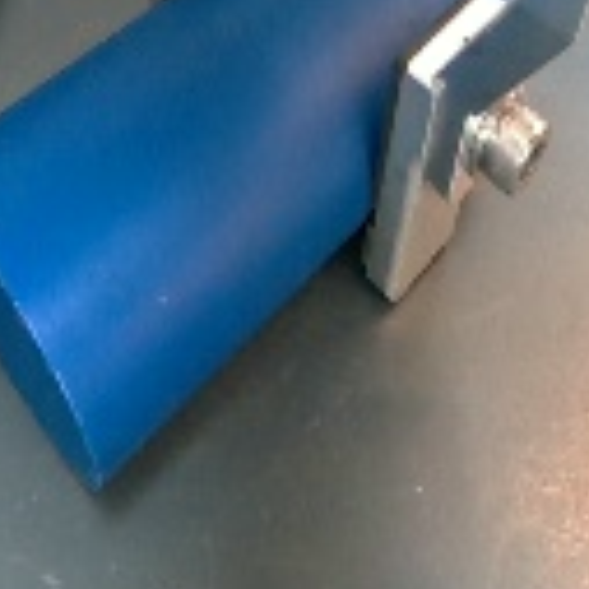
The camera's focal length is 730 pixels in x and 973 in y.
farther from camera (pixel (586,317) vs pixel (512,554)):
pixel (586,317)
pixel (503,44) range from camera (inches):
4.7
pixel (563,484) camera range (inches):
4.8
